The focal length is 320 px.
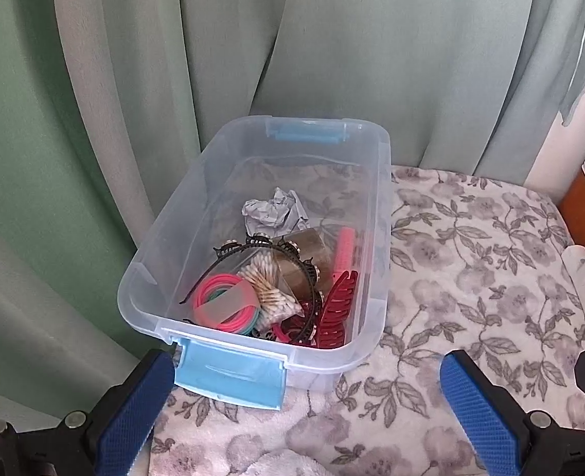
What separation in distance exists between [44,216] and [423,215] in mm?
541

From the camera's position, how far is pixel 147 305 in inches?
10.15

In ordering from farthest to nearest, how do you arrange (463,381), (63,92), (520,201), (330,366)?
(520,201) > (63,92) > (330,366) > (463,381)

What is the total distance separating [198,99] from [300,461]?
47.0cm

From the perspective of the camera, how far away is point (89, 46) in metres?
0.209

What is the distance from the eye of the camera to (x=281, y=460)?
0.850 feet

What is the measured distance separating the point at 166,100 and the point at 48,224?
0.214 m

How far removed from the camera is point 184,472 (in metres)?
0.261

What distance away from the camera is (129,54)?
272 millimetres

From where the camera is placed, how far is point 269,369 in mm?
212

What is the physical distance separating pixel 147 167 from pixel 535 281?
586 mm

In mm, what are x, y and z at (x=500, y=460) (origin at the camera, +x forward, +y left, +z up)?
(55, -56, -59)

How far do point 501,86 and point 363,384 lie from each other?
1.487 feet

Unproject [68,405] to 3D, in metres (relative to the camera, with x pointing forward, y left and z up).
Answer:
(0.252, 0.257, -0.182)

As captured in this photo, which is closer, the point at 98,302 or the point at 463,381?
the point at 463,381

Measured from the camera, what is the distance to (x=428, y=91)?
1.333ft

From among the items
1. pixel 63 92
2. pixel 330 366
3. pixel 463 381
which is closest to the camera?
pixel 463 381

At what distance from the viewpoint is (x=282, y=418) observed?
299 millimetres

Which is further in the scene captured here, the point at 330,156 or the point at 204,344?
the point at 330,156

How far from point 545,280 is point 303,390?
405 millimetres

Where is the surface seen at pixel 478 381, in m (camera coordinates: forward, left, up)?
(0.080, -0.059, -0.045)

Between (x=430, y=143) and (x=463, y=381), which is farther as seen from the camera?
(x=430, y=143)

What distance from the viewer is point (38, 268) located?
29.6 centimetres
